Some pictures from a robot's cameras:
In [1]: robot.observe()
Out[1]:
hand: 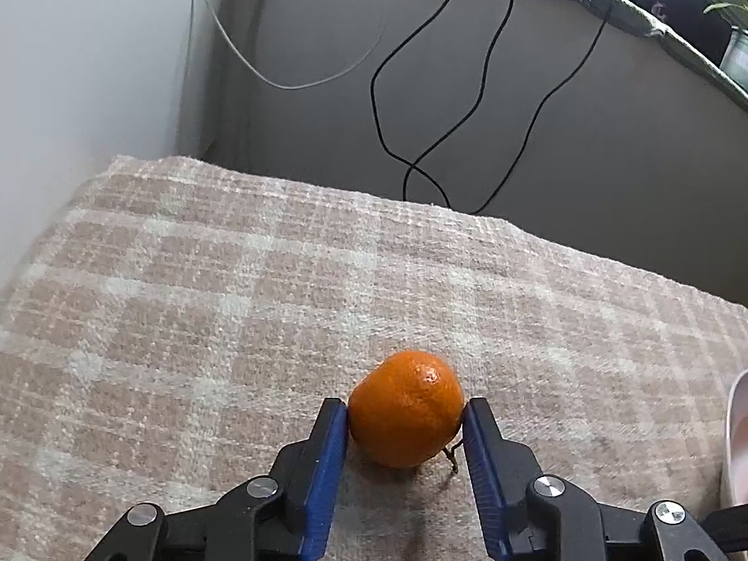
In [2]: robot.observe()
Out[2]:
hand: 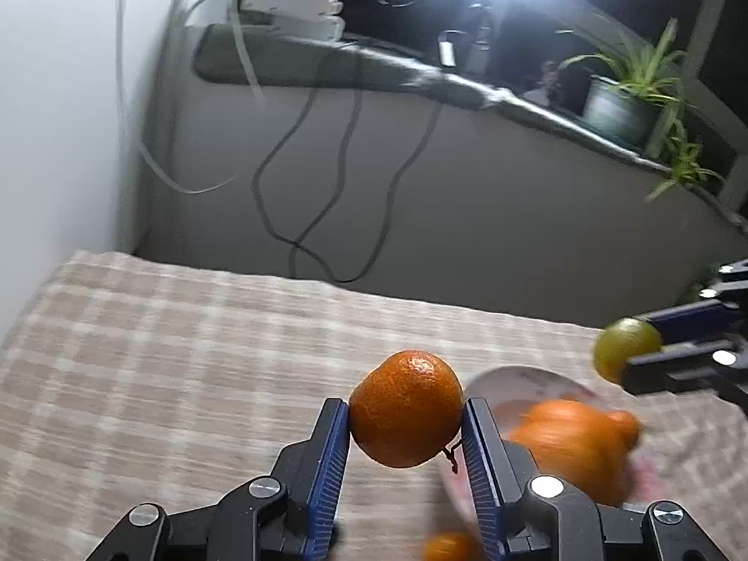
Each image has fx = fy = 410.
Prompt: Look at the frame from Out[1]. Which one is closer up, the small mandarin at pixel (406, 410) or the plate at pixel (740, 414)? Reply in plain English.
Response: The closer one is the small mandarin.

